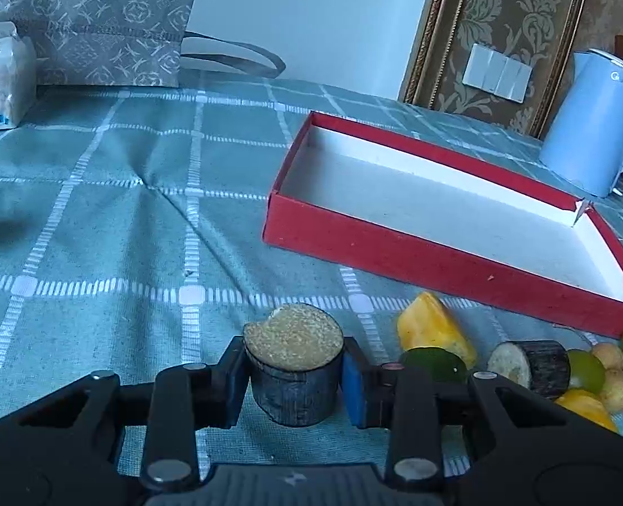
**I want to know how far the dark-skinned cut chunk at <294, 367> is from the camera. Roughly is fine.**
About 0.12 m

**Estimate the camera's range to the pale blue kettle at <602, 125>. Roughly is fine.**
About 0.54 m

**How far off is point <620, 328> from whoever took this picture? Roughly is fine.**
About 0.25 m

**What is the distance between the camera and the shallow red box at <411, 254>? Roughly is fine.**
About 0.24 m

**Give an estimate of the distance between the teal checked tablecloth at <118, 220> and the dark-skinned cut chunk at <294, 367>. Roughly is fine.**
About 0.16 m

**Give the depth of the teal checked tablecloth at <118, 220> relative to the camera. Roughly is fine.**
About 0.23 m

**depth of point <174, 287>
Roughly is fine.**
About 0.20 m

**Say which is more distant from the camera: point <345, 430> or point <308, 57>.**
Point <308, 57>

